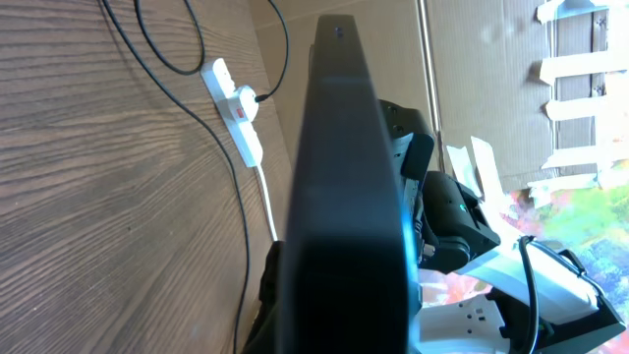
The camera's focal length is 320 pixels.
<question>Which is the closer of the two, pixel <196, 135> or pixel <602, 221>?</question>
<answer>Pixel <196, 135></answer>
<question>Looking at this photo, what's the depth of pixel <187, 192>?</question>
<answer>Approx. 412 mm</answer>
<question>how far between pixel <187, 192> and pixel <525, 249></question>
<answer>Approx. 378 mm</answer>
<question>Depth of pixel <438, 190> from the viewer?</question>
<answer>Approx. 276 mm</answer>
<question>Give the depth of pixel <270, 239> relative to the camera.</question>
<answer>Approx. 670 mm</answer>
<question>Judge whether pixel <549, 49> lies more than 400 mm away from the camera.</question>
<answer>Yep</answer>
<question>Tell me the distance between the camera and pixel <525, 249>.</question>
<answer>Approx. 279 mm</answer>
